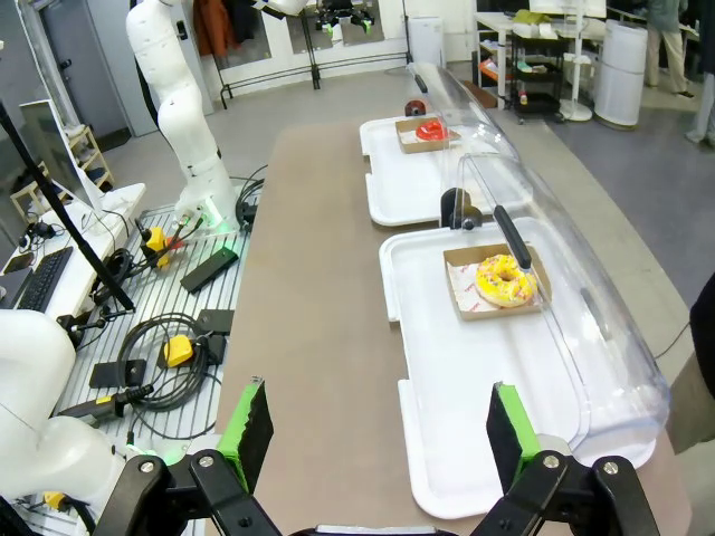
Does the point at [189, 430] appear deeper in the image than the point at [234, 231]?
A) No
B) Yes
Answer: A)
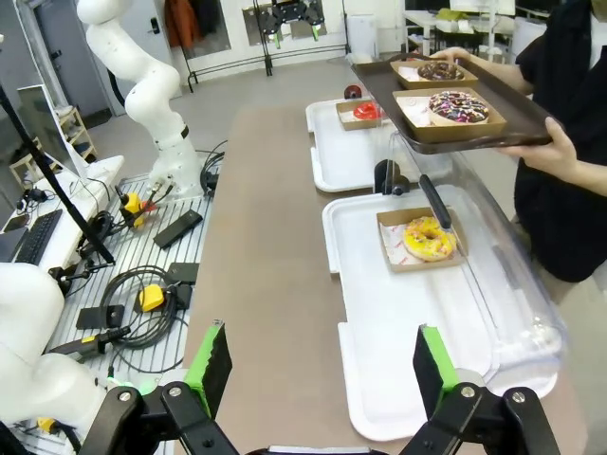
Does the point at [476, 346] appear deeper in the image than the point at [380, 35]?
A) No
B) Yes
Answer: A)
